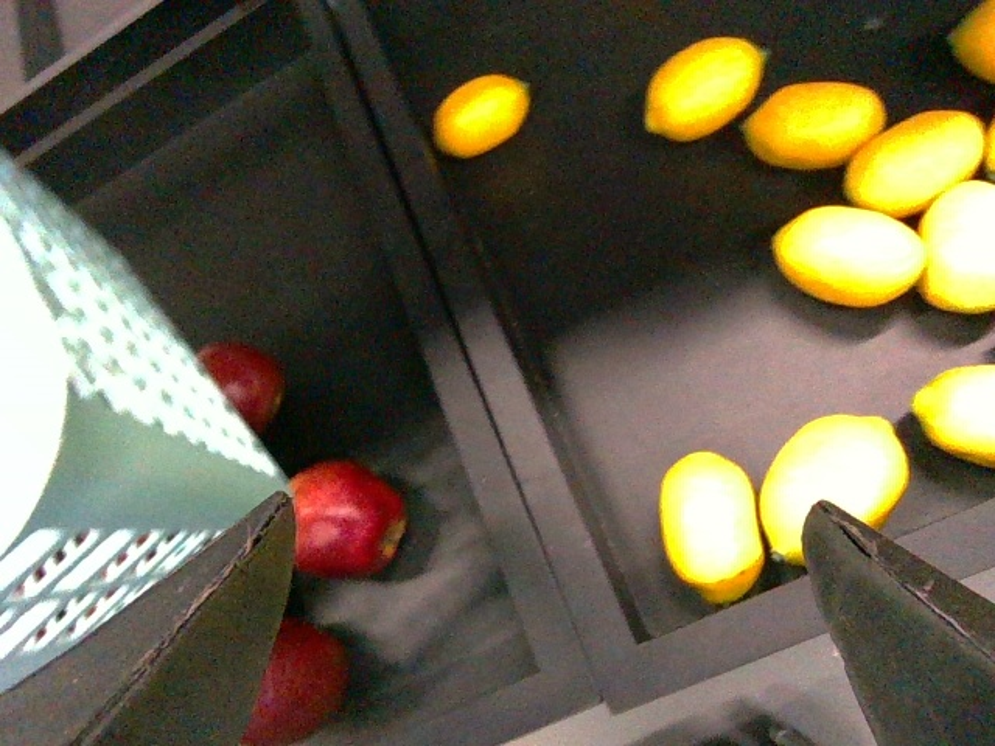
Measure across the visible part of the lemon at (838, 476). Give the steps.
Real size: about 8.0 cm
Edges: (760, 515), (901, 446)
Size in pixels = sqrt((901 - 760)^2 + (515 - 446)^2) = 157 px
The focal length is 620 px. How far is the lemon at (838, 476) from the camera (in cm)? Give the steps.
Depth = focal length * real size / size in pixels = 620 * 8.0 / 157 = 31.6 cm
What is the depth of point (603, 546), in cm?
37.0
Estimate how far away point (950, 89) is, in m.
0.423
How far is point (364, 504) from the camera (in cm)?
40.3
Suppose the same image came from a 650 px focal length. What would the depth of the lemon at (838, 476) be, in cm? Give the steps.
Depth = focal length * real size / size in pixels = 650 * 8.0 / 157 = 33.1 cm
